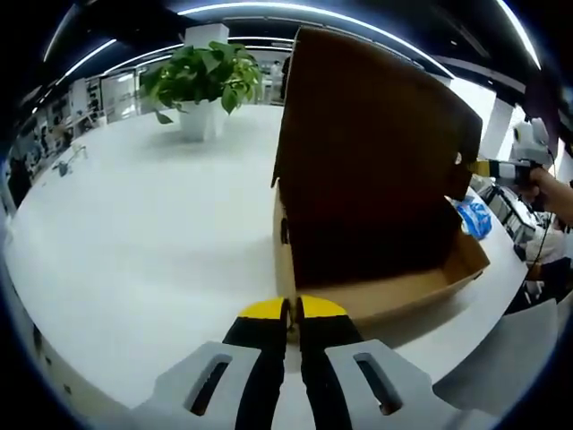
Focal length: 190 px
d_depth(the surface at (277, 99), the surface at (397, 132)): 95.6 in
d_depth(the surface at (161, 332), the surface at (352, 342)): 3.0 in
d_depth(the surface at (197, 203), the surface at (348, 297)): 4.2 in
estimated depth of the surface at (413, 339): 6.4 in
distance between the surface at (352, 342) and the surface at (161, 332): 7.8 in
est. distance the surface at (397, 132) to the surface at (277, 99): 117.7 in
